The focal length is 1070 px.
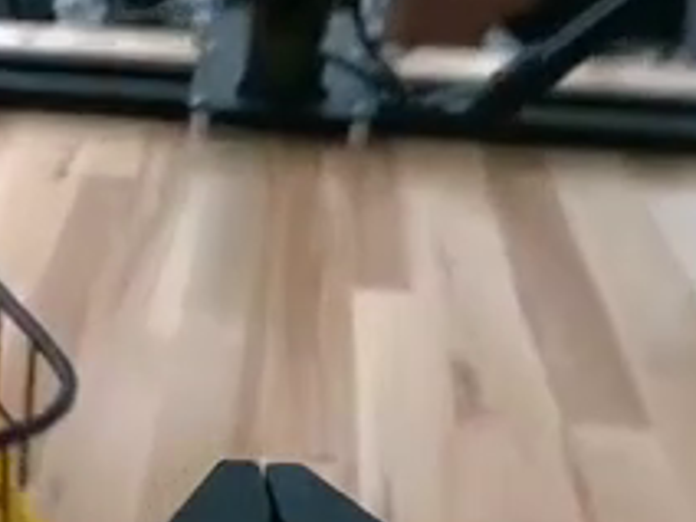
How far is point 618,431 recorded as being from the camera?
506mm

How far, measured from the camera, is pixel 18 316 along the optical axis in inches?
12.11

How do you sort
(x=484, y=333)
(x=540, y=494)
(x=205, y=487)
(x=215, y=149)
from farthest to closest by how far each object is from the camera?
1. (x=215, y=149)
2. (x=484, y=333)
3. (x=540, y=494)
4. (x=205, y=487)

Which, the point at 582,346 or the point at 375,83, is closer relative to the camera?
the point at 582,346

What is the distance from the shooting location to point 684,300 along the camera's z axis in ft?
2.029

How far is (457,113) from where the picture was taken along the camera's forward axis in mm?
778

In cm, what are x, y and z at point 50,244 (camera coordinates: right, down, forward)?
(-17.3, -1.0, 60.2)

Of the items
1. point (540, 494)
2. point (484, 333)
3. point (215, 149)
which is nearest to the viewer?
point (540, 494)

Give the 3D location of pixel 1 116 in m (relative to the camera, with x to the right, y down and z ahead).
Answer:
(-0.252, -0.106, 0.752)

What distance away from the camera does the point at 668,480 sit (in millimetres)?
479

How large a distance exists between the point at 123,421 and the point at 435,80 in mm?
438

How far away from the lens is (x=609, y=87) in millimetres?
851

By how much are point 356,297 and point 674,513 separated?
0.201 metres

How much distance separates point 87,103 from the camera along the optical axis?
2.509 ft

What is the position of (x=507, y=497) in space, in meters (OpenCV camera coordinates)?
(0.065, 0.099, 0.455)

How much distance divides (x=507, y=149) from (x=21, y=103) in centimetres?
35.1

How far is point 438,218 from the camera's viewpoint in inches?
26.75

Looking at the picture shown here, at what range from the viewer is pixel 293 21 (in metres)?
0.745

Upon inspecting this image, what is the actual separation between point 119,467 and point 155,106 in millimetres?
386

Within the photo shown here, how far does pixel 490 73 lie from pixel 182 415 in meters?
0.438

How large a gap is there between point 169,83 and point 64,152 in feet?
0.393

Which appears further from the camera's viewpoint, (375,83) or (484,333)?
(375,83)

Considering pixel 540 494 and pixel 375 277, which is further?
pixel 375 277
